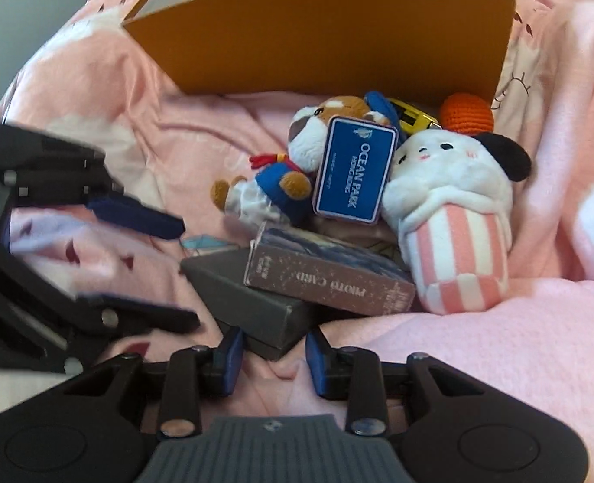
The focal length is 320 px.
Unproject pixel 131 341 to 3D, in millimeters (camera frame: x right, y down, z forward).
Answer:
(-69, 41, 119)

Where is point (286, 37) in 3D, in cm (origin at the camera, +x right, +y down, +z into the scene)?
(-0.5, -14.8, 20.2)

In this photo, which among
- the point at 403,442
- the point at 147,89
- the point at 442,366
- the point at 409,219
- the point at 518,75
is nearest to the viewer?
the point at 403,442

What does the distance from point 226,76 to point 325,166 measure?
0.159 meters

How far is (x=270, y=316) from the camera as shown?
150mm

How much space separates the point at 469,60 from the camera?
0.167m

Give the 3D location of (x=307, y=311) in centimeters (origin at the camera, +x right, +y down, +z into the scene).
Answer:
(0.5, 3.5, 16.0)

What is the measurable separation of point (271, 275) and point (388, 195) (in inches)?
2.97

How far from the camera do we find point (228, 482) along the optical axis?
3.8 cm

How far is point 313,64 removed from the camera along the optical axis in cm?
22.5

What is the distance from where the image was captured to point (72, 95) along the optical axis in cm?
23.6

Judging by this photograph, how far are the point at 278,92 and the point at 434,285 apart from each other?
21.5 centimetres

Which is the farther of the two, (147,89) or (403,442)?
(147,89)

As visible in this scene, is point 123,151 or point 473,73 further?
point 123,151

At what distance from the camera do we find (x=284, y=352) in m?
0.152

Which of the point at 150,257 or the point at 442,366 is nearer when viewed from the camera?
the point at 442,366

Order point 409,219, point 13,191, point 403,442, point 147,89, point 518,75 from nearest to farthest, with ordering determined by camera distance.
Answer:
point 403,442
point 13,191
point 409,219
point 518,75
point 147,89

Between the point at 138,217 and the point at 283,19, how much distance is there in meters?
0.161

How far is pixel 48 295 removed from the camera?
93 millimetres

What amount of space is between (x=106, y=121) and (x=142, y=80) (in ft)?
0.235

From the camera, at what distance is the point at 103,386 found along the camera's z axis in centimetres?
7.1

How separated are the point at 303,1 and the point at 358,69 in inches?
2.73

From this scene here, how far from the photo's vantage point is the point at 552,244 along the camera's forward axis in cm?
14.1
